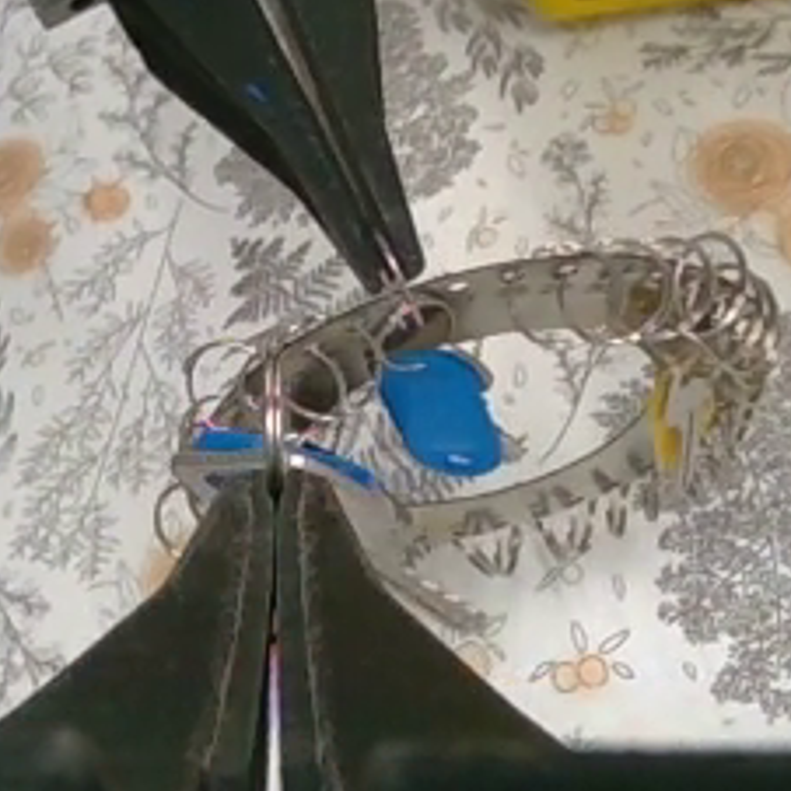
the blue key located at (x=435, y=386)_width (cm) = 2.0
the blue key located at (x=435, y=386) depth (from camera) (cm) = 29.2
